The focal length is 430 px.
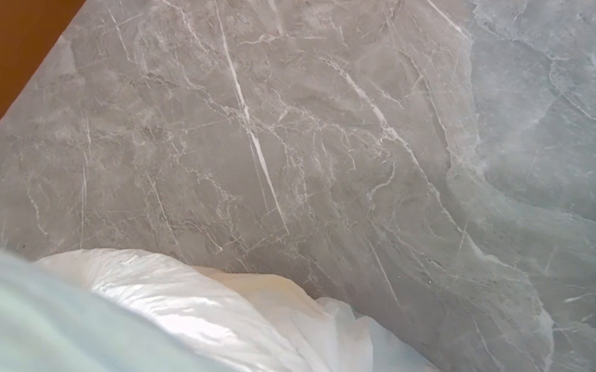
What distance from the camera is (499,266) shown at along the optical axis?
1.049 ft

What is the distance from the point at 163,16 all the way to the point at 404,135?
0.41m

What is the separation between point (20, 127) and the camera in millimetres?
647

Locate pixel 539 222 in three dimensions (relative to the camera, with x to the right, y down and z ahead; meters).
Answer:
(0.196, 0.027, 0.324)

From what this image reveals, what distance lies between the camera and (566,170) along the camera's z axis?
0.34 m

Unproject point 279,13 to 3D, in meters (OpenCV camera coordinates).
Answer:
(-0.018, -0.198, 0.569)

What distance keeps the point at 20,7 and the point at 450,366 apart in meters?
0.77

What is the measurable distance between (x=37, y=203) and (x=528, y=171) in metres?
0.55

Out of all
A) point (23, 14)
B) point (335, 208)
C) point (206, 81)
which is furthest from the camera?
point (23, 14)

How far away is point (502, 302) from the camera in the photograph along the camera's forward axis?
12.02 inches

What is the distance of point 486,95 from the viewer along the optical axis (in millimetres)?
401

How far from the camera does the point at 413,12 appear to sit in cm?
48.8

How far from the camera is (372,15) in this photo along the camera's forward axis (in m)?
0.51

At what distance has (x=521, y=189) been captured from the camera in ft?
1.13

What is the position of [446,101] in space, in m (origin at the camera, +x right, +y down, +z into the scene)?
(0.147, -0.076, 0.414)

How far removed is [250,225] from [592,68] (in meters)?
0.35

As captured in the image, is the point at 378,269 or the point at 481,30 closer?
the point at 378,269

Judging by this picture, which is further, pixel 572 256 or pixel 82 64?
pixel 82 64

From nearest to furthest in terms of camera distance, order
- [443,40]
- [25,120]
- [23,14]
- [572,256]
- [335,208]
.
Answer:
[572,256]
[335,208]
[443,40]
[25,120]
[23,14]

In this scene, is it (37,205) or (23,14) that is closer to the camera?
(37,205)

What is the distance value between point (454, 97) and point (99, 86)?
467 mm

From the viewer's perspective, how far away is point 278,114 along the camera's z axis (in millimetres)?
486

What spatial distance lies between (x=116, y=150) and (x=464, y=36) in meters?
0.41
